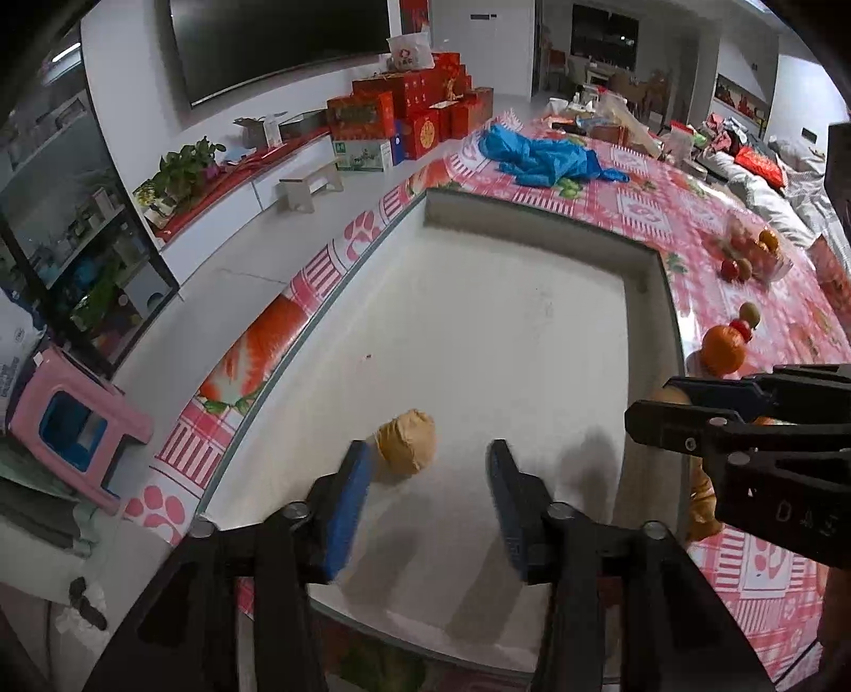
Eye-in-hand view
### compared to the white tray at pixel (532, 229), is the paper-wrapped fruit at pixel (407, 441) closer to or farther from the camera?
closer

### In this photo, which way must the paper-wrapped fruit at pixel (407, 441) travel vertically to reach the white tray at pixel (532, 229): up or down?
up

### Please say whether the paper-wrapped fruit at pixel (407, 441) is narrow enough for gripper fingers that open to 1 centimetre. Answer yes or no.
No

